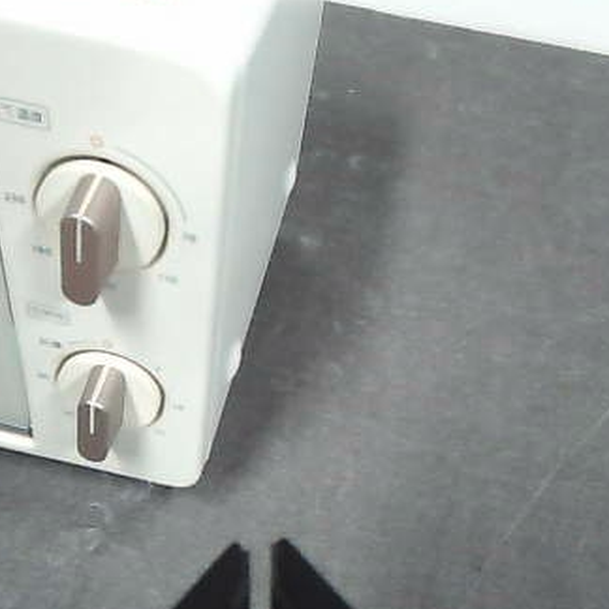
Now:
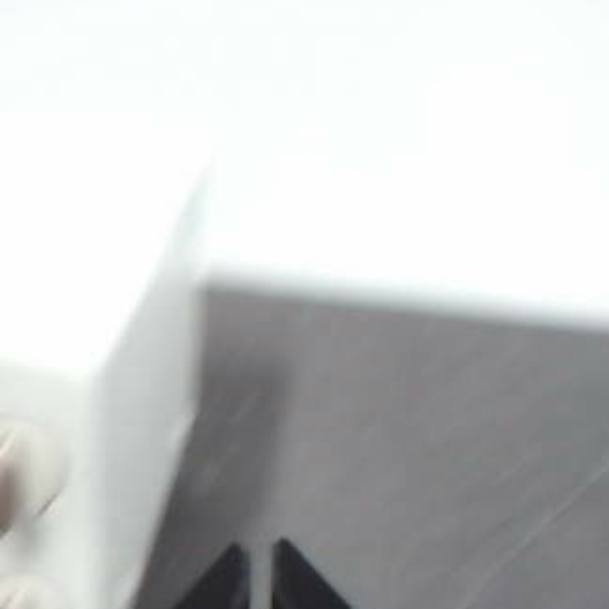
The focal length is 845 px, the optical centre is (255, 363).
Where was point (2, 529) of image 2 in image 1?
[86, 297]
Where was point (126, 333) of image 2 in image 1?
[266, 33]
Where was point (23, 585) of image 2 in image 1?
[110, 360]
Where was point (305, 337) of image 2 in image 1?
[433, 75]
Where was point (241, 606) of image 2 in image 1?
on the gripper
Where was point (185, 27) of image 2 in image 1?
out of view
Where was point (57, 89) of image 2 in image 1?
out of view
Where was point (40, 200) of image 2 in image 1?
out of view
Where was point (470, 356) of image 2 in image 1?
out of view
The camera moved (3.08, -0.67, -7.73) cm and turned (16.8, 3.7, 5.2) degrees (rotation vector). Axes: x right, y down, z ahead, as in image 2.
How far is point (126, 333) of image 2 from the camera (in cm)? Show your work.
Same point in image 1: (266, 33)
Lens distortion: small
Corrected for the turn = (266, 33) rotated by (-16.8, -3.7, -5.2) degrees = (195, 298)
Parallax in x = 195 - 126 = 69 px
Pixels from centre = 195 - 255 = -60 px
Depth = (focal length × move right - pixels from centre × move ahead) / parallax = (845 × 3.08 - (-60) × (-7.73)) / 69 = (2602.6 - 463.8) / 69 = 2138.8 / 69 = 31.0 cm
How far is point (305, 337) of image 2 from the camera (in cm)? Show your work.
Same point in image 1: (433, 75)
Lens distortion: small
Corrected for the turn = (433, 75) rotated by (-16.8, -3.7, -5.2) degrees = (354, 323)
Parallax in x = 354 - 305 = 49 px
Pixels from centre = 354 - 255 = 99 px
Depth = (focal length × move right - pixels from centre × move ahead) / parallax = (845 × 3.08 - 99 × (-7.73)) / 49 = (2602.6 - (-765.27)) / 49 = 3367.87 / 49 = 68.7 cm
